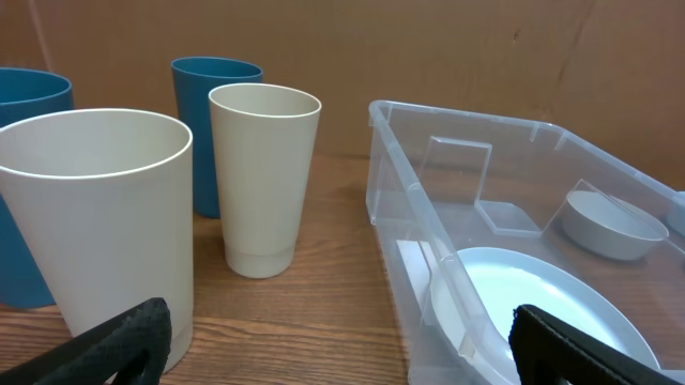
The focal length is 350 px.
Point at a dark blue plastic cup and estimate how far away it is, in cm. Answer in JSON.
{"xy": [34, 90], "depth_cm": 26.4}
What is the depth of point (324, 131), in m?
0.602
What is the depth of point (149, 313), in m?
0.085
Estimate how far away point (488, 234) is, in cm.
45.8
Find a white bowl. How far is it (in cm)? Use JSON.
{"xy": [617, 231], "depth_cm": 37.8}
